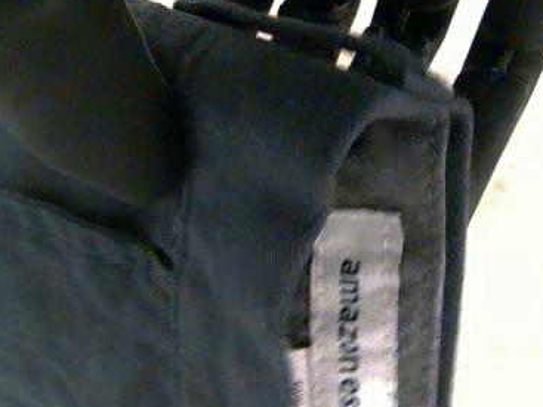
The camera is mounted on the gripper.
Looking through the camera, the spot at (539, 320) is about 620 mm away.
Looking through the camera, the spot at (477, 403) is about 631 mm away.
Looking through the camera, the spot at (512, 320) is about 628 mm away.
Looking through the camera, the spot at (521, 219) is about 635 mm away.
